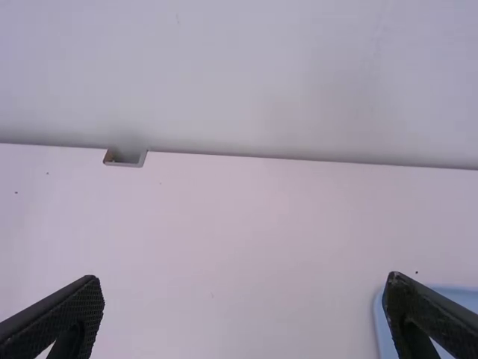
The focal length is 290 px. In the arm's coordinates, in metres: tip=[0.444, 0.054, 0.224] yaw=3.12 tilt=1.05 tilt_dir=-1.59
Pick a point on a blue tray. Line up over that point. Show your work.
Blue tray: at (465, 297)
Spot straight below the gripper: (246, 353)
Gap right in the picture: about 0.255 m
Gap up in the picture: about 0.055 m
Picture right, in the arm's axes = (cos(yaw), sin(yaw)) = (cos(3.12), sin(3.12)) = (-1.000, 0.022)
Picture up, in the arm's axes = (-sin(yaw), cos(yaw)) = (-0.022, -1.000)
Move = gap right * picture right + gap up * picture up = 0.255 * (-1.000, 0.022) + 0.055 * (-0.022, -1.000) = (-0.256, -0.049) m
New position = tip + move = (0.444, 0.054) + (-0.256, -0.049) = (0.188, 0.005) m
Distance to move = sqrt((-0.256)^2 + (-0.049)^2) = 0.261 m
Lined up before the move (within 0.02 m)? 0.261 >= 0.02, so no
